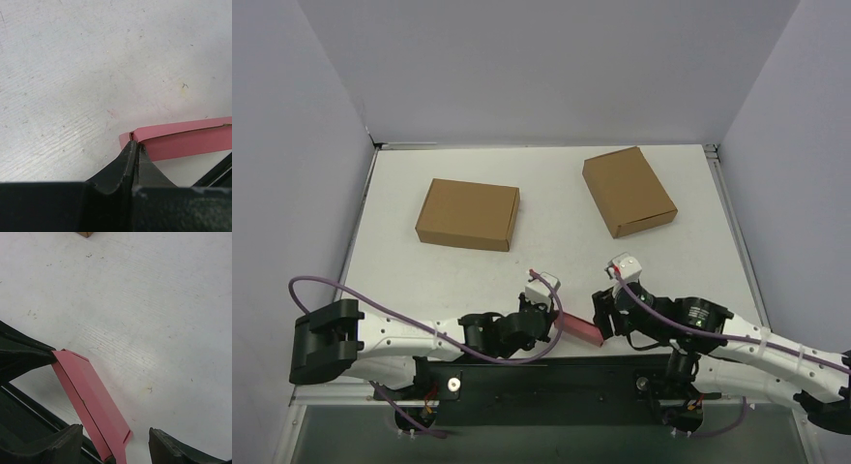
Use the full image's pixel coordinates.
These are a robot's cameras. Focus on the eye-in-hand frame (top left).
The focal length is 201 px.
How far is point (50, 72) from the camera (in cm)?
22.3
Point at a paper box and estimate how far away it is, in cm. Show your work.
Position in the image: (205, 141)
Edges: (203, 120), (207, 152)
Apparent size = √((207 − 203)² + (152 − 120)²) = 32 px
Actual size ≈ 2.7 cm
Distance = focal length × actual size ÷ apparent size = 201 × 2.7 ÷ 32 = 17.0 cm
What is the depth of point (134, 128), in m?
0.233
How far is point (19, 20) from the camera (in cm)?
22.6
